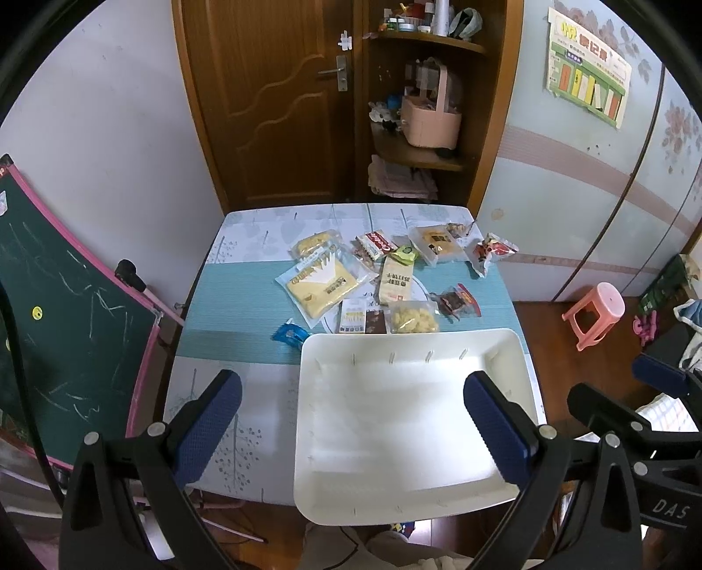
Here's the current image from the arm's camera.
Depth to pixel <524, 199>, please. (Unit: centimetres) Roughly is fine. Around 75cm.
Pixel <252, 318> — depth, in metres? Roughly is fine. About 0.47m.
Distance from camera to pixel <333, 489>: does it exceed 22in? No
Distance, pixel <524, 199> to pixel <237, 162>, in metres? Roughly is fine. Just about 1.41m.
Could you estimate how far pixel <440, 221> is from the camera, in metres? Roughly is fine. 0.62m from the camera.
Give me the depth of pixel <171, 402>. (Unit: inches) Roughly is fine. Roughly 14in.
